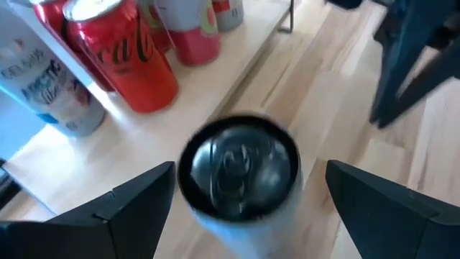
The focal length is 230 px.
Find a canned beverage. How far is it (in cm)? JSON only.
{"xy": [39, 81], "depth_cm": 21.3}
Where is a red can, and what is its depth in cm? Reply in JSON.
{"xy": [50, 11], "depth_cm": 21.7}
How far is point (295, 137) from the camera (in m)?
0.28
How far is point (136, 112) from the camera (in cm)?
28.7
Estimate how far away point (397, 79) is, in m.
0.14
